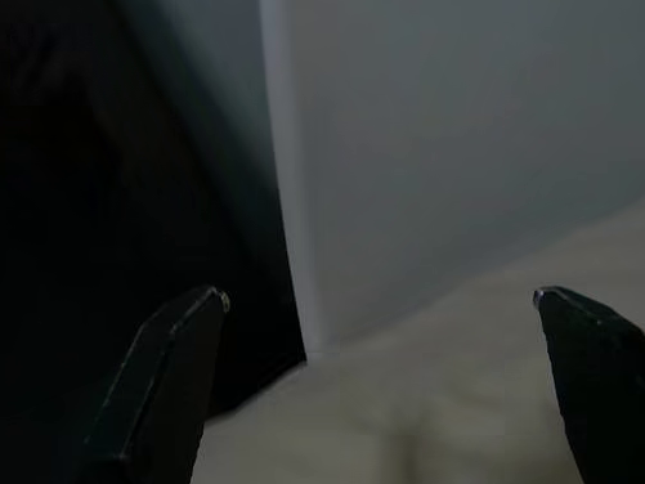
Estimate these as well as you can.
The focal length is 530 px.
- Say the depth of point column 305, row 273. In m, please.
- 0.38 meters
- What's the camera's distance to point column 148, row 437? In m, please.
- 0.07 meters
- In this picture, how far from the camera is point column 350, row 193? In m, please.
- 0.37 meters
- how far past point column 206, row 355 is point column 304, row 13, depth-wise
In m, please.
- 0.24 meters
